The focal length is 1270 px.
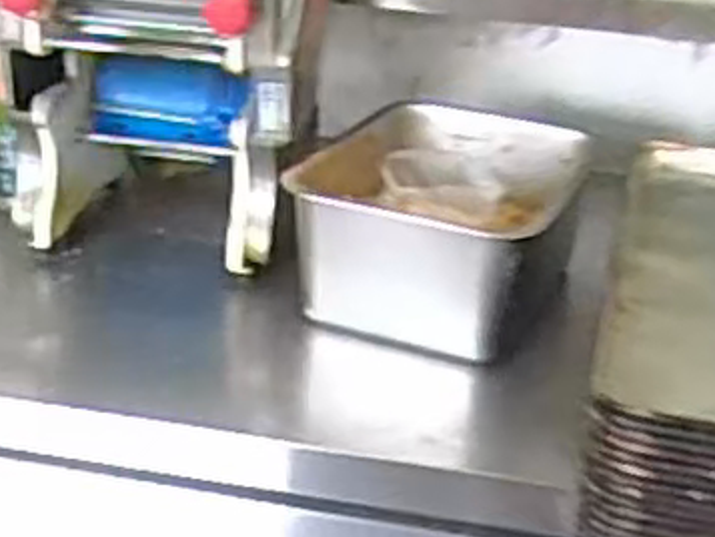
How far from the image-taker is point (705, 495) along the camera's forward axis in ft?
2.94

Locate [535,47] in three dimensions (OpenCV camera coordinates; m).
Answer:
(0.240, -0.299, 1.712)

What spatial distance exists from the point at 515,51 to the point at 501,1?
225mm

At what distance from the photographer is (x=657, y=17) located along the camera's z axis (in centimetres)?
140.0

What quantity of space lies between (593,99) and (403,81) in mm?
262

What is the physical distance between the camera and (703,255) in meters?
1.30

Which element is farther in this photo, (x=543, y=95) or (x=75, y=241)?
(x=543, y=95)

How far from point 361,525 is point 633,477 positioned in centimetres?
32.8

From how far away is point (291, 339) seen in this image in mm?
1383

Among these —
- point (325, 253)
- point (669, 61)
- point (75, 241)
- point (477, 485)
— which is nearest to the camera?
point (477, 485)

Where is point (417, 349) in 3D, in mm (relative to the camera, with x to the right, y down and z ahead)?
(60, 80, 1268)

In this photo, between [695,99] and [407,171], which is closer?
[407,171]

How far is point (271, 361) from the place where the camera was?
1.40 meters

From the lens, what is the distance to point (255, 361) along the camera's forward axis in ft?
4.63

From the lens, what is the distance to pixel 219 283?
1.46m

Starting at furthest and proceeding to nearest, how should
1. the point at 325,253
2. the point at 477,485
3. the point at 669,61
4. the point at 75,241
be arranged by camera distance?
1. the point at 669,61
2. the point at 75,241
3. the point at 325,253
4. the point at 477,485

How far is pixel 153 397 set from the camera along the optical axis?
4.702ft

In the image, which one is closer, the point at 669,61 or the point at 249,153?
the point at 249,153

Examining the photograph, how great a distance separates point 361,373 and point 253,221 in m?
0.20

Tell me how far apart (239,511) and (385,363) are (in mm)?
209

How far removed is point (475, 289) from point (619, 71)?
634mm

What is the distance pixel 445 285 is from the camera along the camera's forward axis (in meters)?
1.23

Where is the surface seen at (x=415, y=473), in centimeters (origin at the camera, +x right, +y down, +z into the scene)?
(5.1, 18.2, 113.8)
